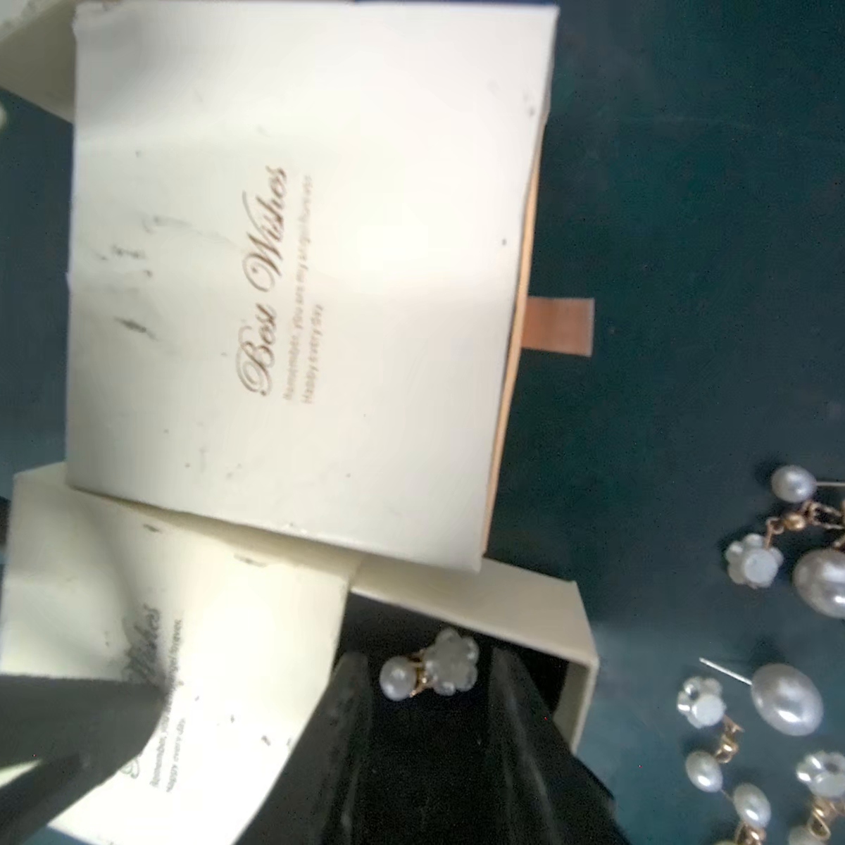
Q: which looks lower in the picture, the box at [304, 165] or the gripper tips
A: The gripper tips are lower in the picture.
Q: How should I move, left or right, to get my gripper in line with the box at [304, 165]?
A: Left, I think.
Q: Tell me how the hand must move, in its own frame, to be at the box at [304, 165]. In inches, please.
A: Go 0.8 inches left, 3.4 inches up and 1.4 inches forward.
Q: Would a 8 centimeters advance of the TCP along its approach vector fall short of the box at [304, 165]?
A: no
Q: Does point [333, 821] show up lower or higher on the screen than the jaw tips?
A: Point [333, 821] is lower in the photo.
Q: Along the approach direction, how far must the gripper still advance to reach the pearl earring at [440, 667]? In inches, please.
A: Approx. 0.3 inches.
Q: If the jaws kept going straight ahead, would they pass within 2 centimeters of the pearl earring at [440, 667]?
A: yes
